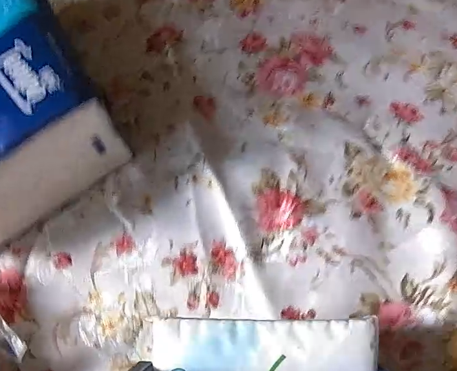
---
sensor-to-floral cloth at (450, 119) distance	22 centimeters
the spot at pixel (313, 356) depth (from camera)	12 centimeters
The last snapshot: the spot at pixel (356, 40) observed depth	26 centimeters
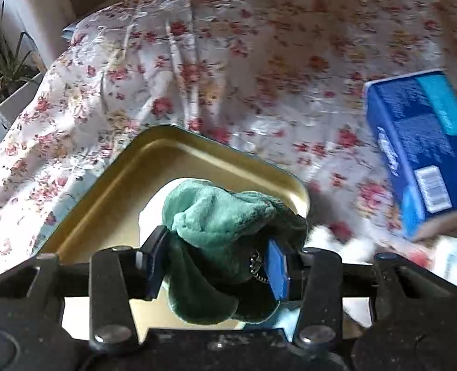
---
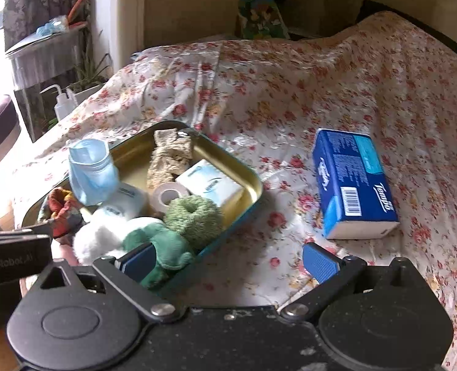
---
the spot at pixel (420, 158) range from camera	39 centimeters
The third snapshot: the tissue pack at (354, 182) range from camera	25 centimeters
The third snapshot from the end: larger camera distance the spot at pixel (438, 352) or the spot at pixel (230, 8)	The spot at pixel (230, 8)
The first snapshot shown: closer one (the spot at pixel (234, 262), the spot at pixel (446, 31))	The spot at pixel (234, 262)
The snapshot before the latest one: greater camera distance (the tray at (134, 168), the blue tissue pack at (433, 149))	The tray
